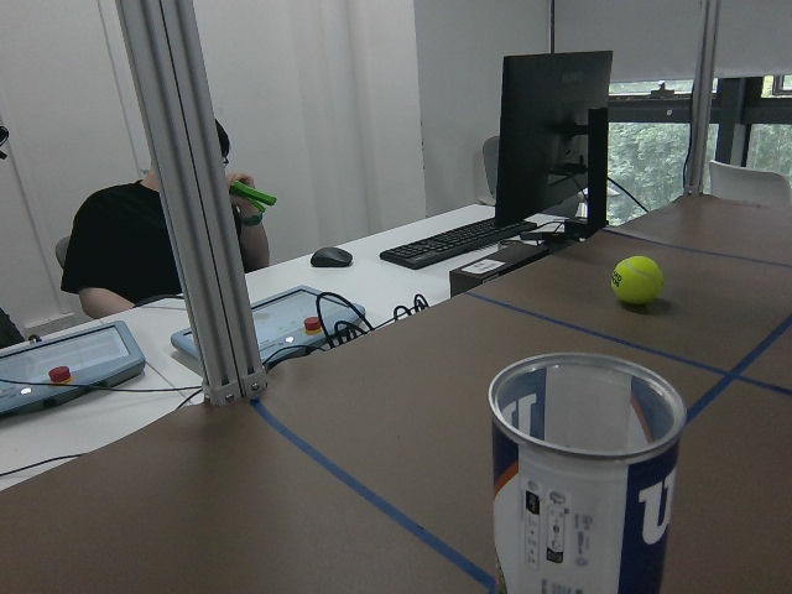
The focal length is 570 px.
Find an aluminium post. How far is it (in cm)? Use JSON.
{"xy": [186, 199], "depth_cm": 57.3}
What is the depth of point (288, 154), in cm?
278.8
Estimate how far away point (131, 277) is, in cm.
154.4
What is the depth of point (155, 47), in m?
0.52
